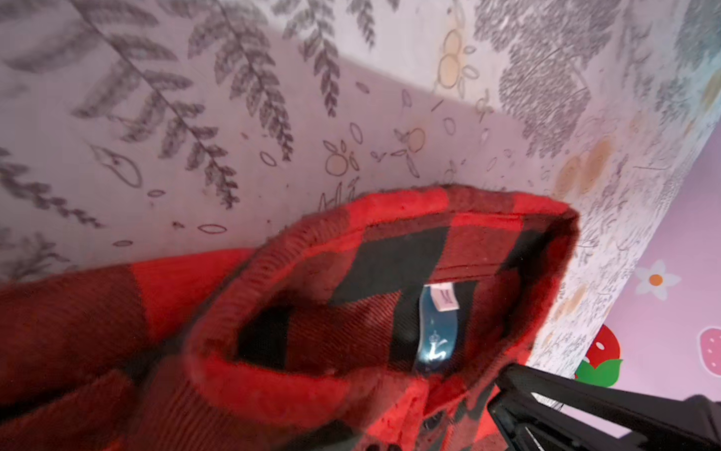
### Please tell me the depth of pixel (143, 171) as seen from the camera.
8.0 centimetres

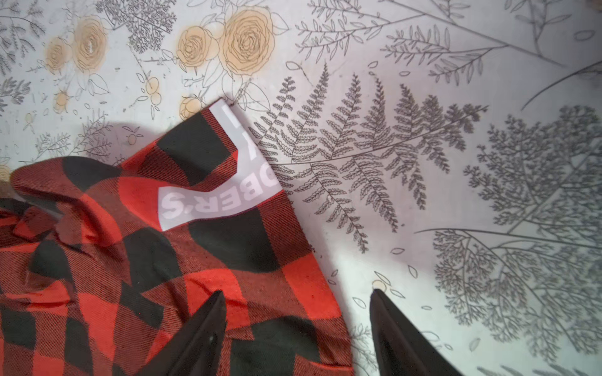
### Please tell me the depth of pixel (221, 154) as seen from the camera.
13.9 centimetres

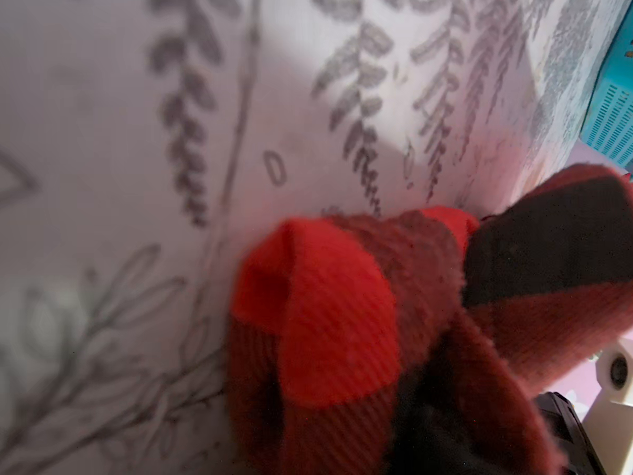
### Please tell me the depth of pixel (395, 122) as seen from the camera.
6.6 centimetres

